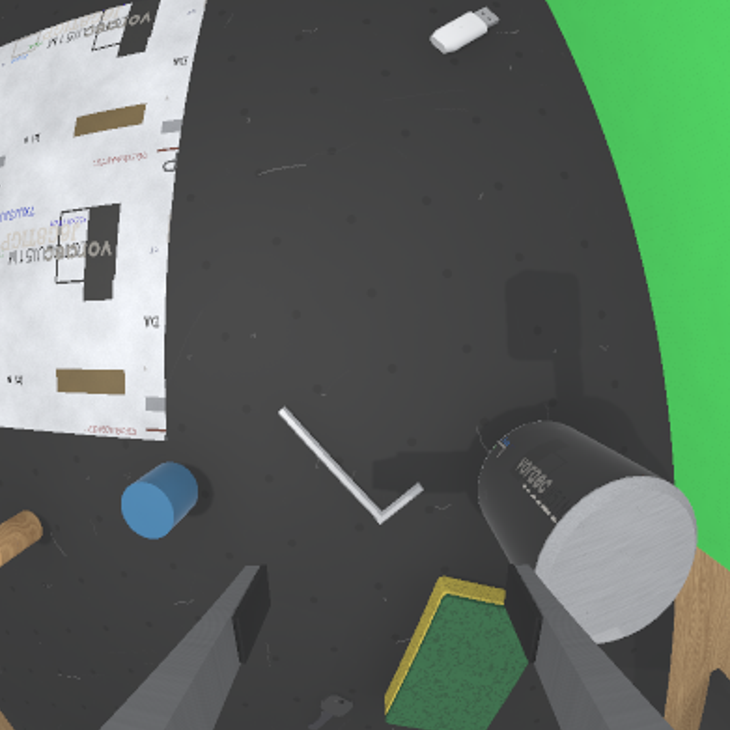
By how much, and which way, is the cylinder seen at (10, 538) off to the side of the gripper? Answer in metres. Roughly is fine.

Estimate: 0.24 m to the left.

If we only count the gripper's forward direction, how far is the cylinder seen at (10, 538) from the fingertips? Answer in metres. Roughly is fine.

Around 0.08 m to go.

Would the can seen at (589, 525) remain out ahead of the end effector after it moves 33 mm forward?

no

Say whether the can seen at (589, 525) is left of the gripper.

no

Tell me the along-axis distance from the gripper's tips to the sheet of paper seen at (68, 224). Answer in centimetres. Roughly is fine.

I'd say 11 cm.

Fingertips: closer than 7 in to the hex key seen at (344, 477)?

yes

